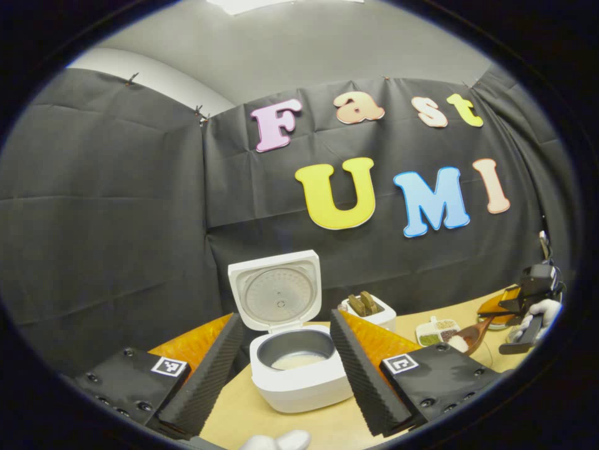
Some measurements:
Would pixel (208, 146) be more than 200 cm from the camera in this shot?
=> no
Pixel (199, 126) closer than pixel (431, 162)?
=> no
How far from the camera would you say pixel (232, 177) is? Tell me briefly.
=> About 97.0 cm.
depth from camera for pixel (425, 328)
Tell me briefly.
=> It's about 52.7 cm away.
